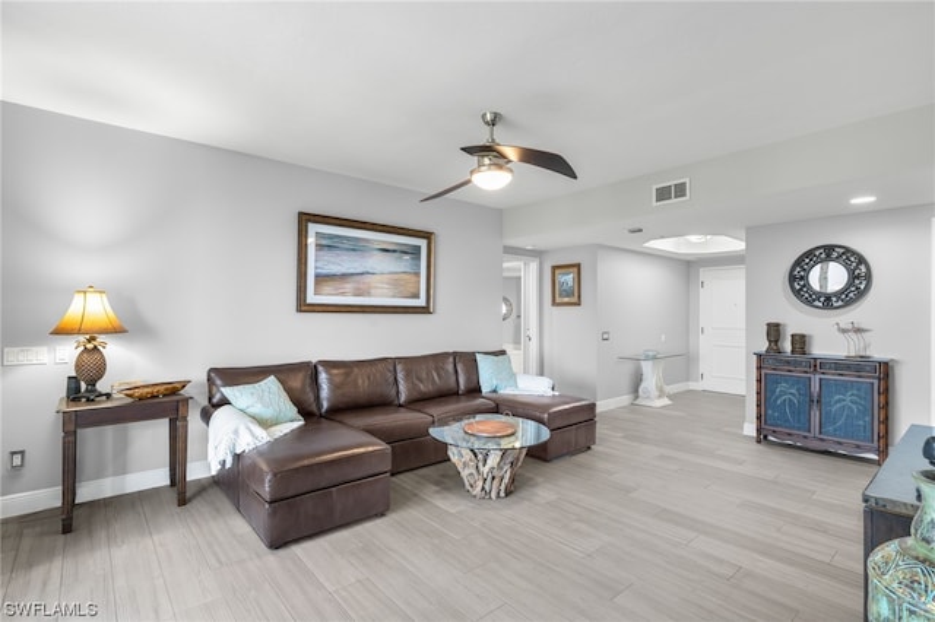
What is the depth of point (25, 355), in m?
3.03
